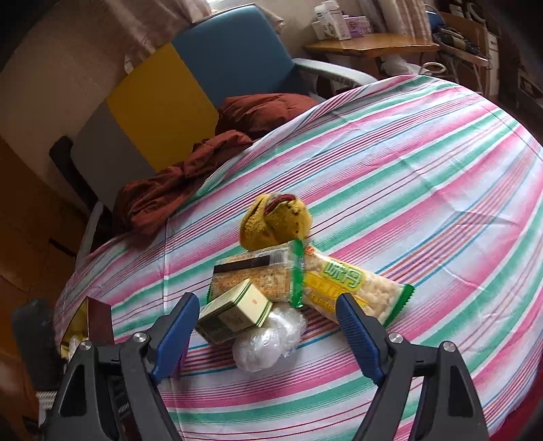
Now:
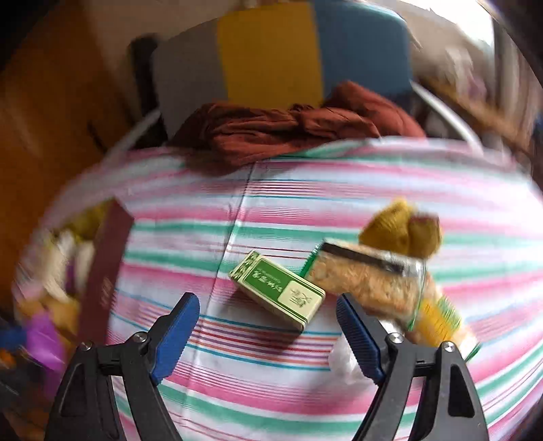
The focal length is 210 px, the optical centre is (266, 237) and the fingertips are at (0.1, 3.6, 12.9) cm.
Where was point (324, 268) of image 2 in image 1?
[218, 286]
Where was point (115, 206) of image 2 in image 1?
[91, 302]
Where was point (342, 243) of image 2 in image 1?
[227, 259]
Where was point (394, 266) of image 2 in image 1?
[261, 260]
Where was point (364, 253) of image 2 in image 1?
[239, 260]
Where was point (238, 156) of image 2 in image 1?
[150, 226]
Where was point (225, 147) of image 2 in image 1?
[139, 223]
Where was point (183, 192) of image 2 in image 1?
[131, 270]
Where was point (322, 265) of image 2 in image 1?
[216, 285]
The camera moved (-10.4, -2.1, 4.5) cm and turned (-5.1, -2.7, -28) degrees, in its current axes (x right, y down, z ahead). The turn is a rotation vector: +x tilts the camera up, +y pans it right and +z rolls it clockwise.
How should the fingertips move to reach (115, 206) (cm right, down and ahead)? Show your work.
In image 1: (91, 302)
Lens distortion: too large to triangulate
Estimated depth ≈ 23.5 cm
Right of the camera ≈ -21.2 cm
Down from the camera ≈ -4.3 cm
From the fingertips = (right, down, depth) − fingertips = (-21.2, -4.3, 23.5) − (0.1, 3.6, 12.9) = (-21.3, -7.9, 10.6) cm
Between the fingers? no
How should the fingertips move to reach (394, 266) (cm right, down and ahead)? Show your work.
In image 1: (261, 260)
Lens distortion: too large to triangulate
Estimated depth ≈ 14.5 cm
Right of the camera ≈ 10.3 cm
Down from the camera ≈ 2.3 cm
From the fingertips = (right, down, depth) − fingertips = (10.3, 2.3, 14.5) − (0.1, 3.6, 12.9) = (10.2, -1.3, 1.6) cm
Between the fingers? no
